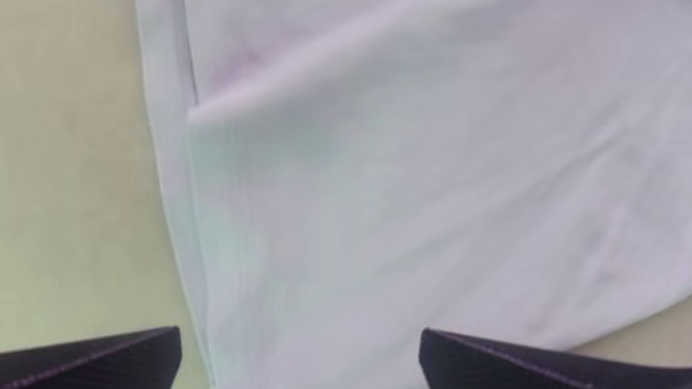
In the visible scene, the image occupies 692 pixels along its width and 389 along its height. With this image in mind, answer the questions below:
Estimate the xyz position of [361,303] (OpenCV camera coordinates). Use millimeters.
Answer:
(6, 40, 156)

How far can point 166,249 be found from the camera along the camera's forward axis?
0.456ft

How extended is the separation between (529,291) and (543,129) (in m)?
0.068

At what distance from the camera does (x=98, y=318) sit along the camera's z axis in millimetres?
135

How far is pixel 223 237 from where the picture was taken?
143mm

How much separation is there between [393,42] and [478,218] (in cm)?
7.3

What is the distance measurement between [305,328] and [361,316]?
0.85 inches

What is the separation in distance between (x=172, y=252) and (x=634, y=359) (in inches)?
9.86

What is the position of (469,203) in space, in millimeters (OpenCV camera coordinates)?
(48, 3, 161)

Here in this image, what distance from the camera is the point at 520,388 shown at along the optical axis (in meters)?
0.067

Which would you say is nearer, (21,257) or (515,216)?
(21,257)

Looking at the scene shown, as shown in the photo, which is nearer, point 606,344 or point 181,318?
point 181,318

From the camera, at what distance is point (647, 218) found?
0.183m

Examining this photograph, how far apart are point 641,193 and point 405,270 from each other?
13.3 cm

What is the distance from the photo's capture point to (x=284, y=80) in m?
0.142

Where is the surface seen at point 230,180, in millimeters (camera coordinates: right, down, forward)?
(-39, -5, 142)

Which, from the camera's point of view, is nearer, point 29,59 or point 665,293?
point 29,59

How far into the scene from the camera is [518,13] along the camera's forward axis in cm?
15.8

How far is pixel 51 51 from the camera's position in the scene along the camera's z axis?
123mm

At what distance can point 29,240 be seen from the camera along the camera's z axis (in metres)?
0.127

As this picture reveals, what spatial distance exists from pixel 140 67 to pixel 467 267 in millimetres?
143
